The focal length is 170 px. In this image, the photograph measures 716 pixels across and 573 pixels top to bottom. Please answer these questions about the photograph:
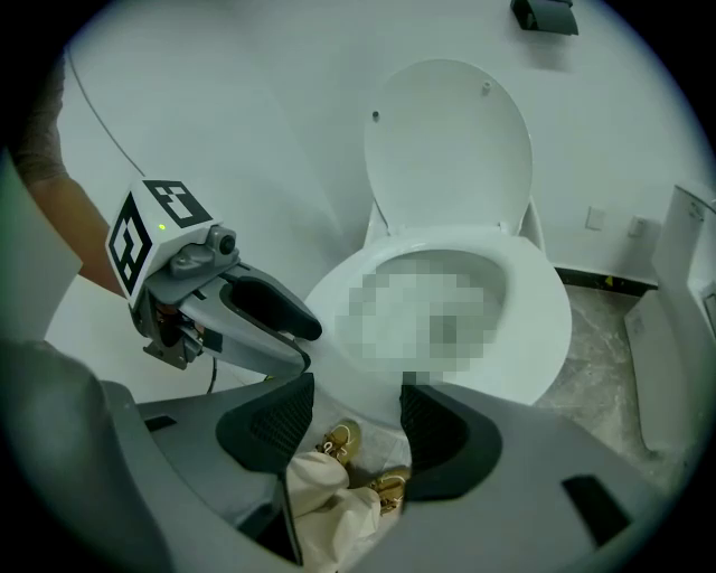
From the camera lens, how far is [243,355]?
0.313 feet

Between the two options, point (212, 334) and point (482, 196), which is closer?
point (212, 334)

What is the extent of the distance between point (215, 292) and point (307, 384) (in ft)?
0.317

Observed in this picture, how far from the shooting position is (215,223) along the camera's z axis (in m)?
0.121

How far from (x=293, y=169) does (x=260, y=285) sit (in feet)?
2.867

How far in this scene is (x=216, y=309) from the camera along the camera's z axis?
3.72 inches

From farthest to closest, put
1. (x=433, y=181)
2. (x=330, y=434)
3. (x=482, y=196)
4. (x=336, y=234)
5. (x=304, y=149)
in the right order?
(x=336, y=234)
(x=304, y=149)
(x=330, y=434)
(x=433, y=181)
(x=482, y=196)

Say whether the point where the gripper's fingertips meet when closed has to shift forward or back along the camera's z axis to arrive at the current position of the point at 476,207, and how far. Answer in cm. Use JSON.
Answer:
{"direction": "forward", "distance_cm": 20.8}

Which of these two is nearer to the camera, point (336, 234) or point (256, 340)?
point (256, 340)

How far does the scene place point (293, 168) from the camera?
0.742 meters

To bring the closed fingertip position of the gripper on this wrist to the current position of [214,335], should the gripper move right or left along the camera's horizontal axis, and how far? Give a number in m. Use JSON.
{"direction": "left", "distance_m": 0.086}

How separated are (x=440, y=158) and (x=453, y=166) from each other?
0.035m

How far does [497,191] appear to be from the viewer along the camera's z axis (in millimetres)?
267

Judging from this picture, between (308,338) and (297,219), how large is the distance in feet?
2.695

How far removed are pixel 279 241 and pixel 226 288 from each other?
76.1 cm

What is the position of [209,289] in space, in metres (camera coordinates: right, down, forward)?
(-0.113, 0.003, 0.104)

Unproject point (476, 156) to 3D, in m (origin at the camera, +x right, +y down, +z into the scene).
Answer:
(0.243, -0.268, 0.256)

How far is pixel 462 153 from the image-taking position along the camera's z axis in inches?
10.63

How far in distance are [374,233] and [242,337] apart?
1.391ft

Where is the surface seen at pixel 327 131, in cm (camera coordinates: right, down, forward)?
(-15.1, -74.5, 64.2)

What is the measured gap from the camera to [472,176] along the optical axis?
0.283 meters

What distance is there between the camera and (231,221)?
597 mm

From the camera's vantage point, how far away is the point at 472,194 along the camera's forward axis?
30.3cm

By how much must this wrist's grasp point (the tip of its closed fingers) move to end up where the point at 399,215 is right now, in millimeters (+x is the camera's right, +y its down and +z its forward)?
(117, -240, 316)

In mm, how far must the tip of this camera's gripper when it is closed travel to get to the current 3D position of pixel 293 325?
88

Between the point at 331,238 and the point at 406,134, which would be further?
the point at 331,238

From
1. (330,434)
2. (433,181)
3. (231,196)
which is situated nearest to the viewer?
(433,181)
